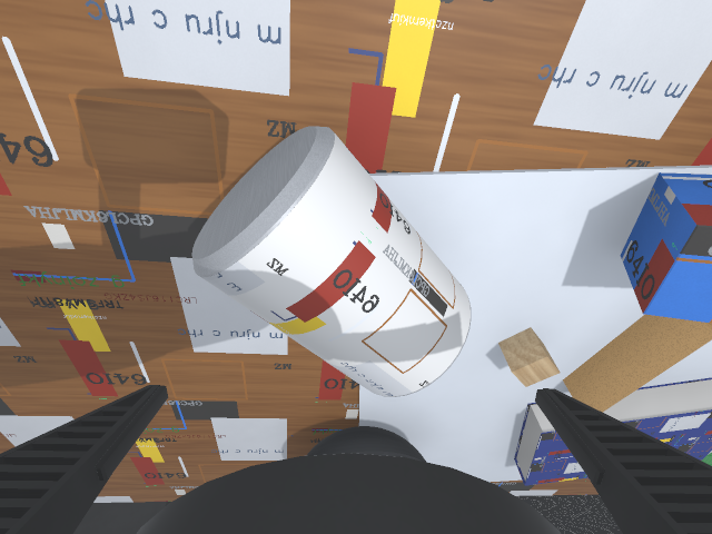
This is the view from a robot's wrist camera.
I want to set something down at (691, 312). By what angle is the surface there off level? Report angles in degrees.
21°

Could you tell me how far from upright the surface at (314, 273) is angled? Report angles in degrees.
74°

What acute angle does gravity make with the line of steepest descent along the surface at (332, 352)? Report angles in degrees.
69°

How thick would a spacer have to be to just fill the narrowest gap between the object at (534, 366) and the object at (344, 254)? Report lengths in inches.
4 inches

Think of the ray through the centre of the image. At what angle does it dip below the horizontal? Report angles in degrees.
51°

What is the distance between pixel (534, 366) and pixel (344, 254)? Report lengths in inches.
7 inches

